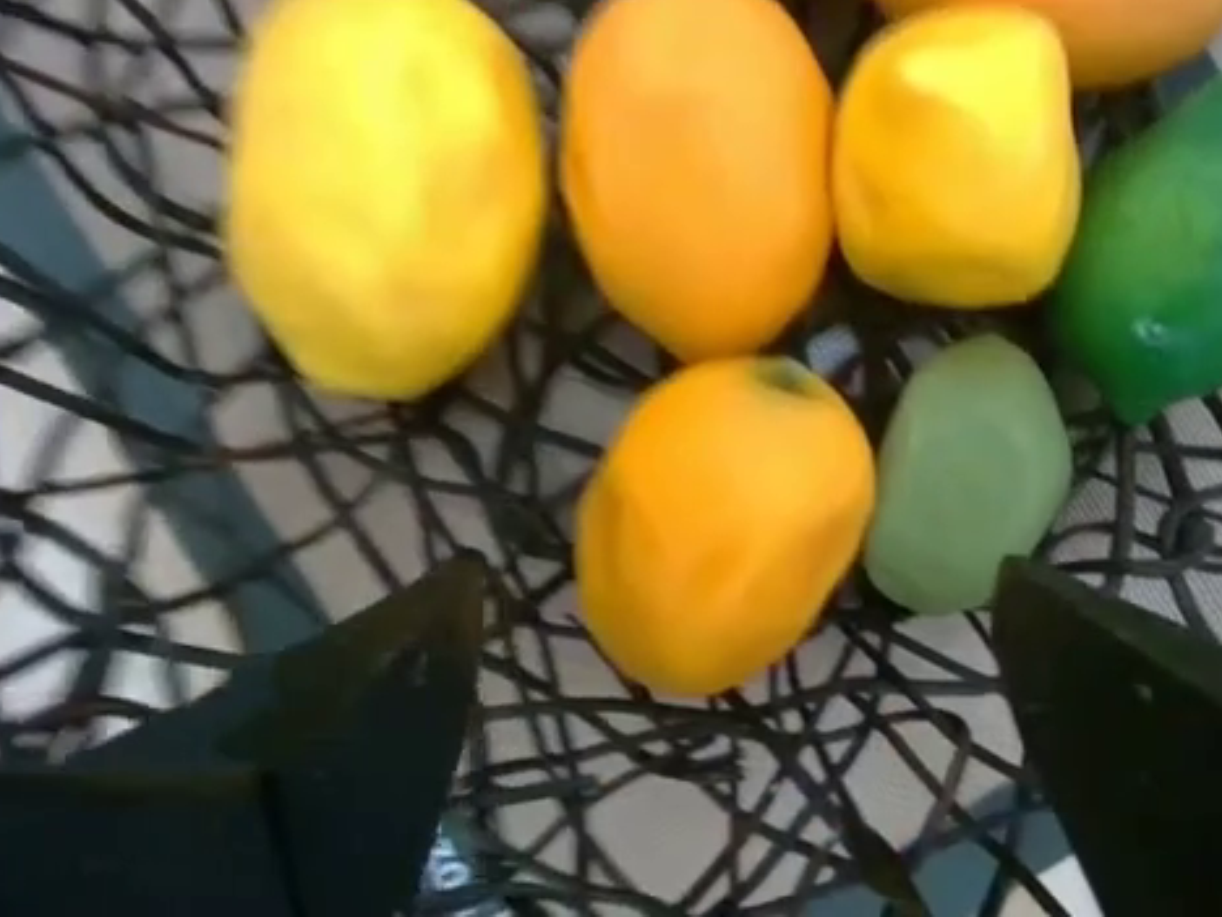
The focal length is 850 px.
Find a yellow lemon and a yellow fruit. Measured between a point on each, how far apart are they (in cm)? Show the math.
Yellow lemon: pixel (954, 168), depth ≈ 15.1 cm
Yellow fruit: pixel (385, 171), depth ≈ 15.3 cm
Difference across the image ≈ 10.2 cm
Depth difference = 15.3 - 15.1 = 0.2 cm
Straight-line distance = sqrt(difference across the image^2 + depth difference^2) = sqrt(10.2^2 + 0.2^2) = 10.2 cm
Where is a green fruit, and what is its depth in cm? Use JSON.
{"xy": [1215, 199], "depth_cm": 15.9}
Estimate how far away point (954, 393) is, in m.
0.172
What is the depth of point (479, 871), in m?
0.230
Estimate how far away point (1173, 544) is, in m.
0.215
